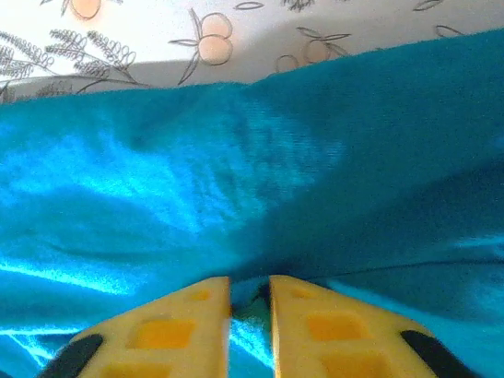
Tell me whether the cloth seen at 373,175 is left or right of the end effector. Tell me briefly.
Confirmed: right.

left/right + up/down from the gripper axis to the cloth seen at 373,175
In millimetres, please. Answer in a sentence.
You'd move 30 millimeters to the right and 30 millimeters up.

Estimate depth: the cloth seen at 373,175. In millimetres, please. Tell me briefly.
Looks like 88 millimeters.

